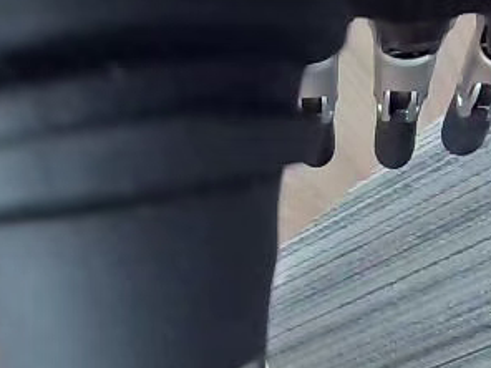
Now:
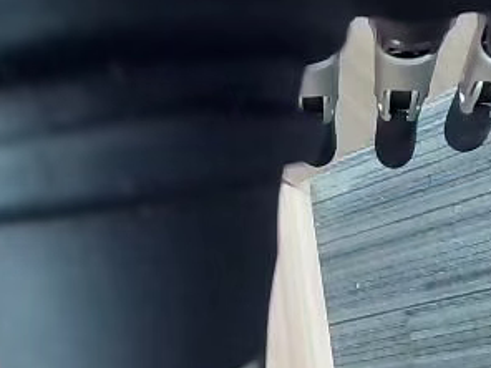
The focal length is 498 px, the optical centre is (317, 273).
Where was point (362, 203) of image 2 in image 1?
[300, 292]
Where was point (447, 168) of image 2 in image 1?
[378, 248]
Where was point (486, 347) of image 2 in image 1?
out of view
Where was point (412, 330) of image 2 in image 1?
out of view
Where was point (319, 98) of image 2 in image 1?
on the gripper
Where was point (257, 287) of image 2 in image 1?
on the gripper
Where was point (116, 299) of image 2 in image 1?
on the gripper
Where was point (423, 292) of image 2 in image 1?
out of view
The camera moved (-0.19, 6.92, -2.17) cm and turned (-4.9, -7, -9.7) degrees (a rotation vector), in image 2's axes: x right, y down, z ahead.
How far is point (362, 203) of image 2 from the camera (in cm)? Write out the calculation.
Same point in image 1: (300, 292)
Lens distortion: small
Without the rotation = (300, 292) rotated by (4.9, 7, 9.7) degrees = (361, 252)
Parallax in y = 252 - 203 = 49 px
Pixels from centre = 252 - 273 = -21 px
Depth = (focal length * move down - pixels from centre * move ahead) / parallax = (498 * 6.92 - (-21) * (-2.17)) / 49 = (3446.16 - 45.57) / 49 = 3400.59 / 49 = 69.4 cm
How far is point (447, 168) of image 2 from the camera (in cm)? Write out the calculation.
Same point in image 1: (378, 248)
Lens distortion: small
Without the rotation = (378, 248) rotated by (4.9, 7, 9.7) degrees = (449, 220)
Parallax in y = 220 - 168 = 52 px
Pixels from centre = 220 - 273 = -53 px
Depth = (focal length * move down - pixels from centre * move ahead) / parallax = (498 * 6.92 - (-53) * (-2.17)) / 52 = (3446.16 - 115.01) / 52 = 3331.15 / 52 = 64.1 cm
